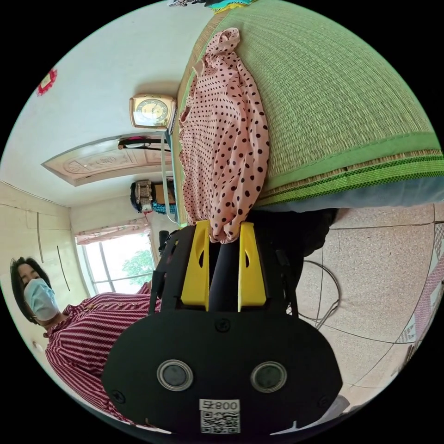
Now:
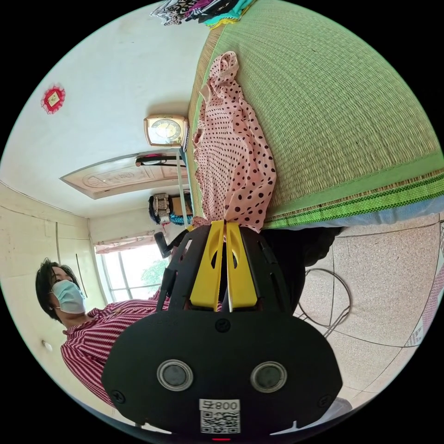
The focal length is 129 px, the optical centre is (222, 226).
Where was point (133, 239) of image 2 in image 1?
[114, 229]
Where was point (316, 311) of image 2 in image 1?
[303, 305]
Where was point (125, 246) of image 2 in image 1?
[106, 236]
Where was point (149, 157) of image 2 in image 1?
[132, 140]
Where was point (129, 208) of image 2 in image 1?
[111, 195]
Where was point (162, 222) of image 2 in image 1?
[144, 210]
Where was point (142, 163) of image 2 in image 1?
[125, 146]
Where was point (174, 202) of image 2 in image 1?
[157, 189]
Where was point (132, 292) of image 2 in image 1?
[114, 285]
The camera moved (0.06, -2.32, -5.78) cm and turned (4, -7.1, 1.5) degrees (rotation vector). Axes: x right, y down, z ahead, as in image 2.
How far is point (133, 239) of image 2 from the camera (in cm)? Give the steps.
Match in image 1: (114, 229)
Lens distortion: too large to triangulate
Depth ≈ 269.3 cm
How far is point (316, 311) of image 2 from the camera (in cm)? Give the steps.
Match in image 1: (303, 305)
Lens distortion: too large to triangulate
Depth ≈ 66.9 cm
